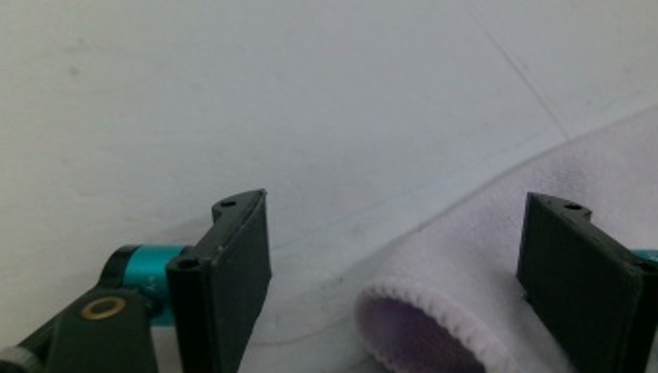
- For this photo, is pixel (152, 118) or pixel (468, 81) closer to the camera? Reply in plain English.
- In the comparison between pixel (152, 118) and pixel (468, 81), the closer to the camera is pixel (152, 118).
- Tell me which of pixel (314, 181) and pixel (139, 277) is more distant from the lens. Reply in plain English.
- From the camera's viewpoint, the farther of pixel (314, 181) and pixel (139, 277) is pixel (314, 181).
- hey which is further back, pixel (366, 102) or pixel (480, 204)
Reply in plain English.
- Of pixel (366, 102) and pixel (480, 204), the more distant from the viewpoint is pixel (366, 102).
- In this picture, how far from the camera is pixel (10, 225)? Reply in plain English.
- Seen from the camera, pixel (10, 225) lies at a depth of 3.9 inches.
